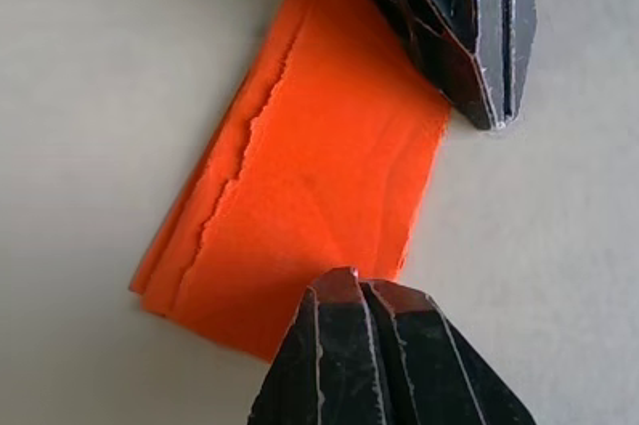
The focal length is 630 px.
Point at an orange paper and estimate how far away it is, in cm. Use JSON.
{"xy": [307, 183], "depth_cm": 11.4}
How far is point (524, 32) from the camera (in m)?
0.114
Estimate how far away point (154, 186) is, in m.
0.114
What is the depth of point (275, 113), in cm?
11.8
